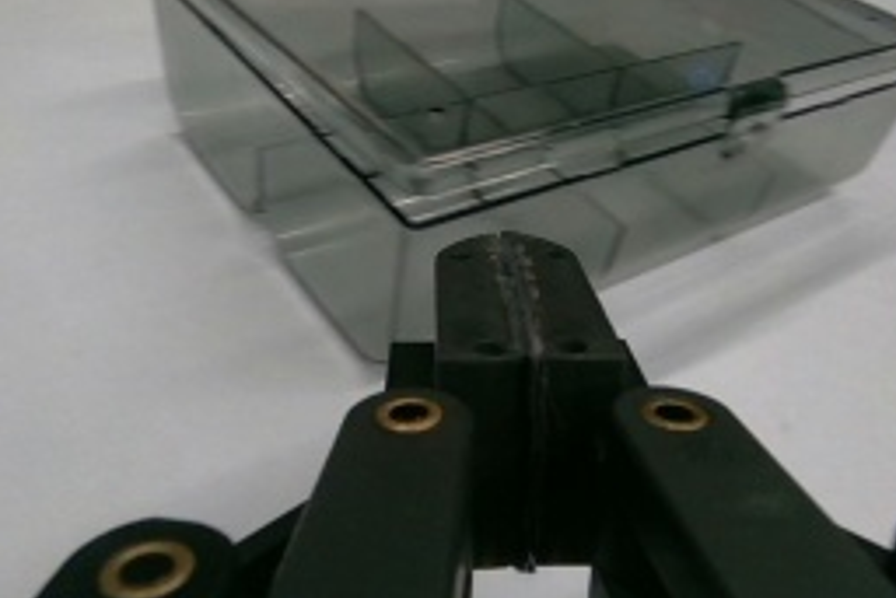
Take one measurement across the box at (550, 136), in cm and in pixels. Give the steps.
Actual size ≈ 20.6 cm
Edges: (198, 152), (894, 121)
Size in pixels = √((894 - 198)² + (152 - 121)²) = 697 px
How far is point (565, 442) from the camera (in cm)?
8.5
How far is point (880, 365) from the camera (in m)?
0.20
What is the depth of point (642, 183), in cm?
17.3
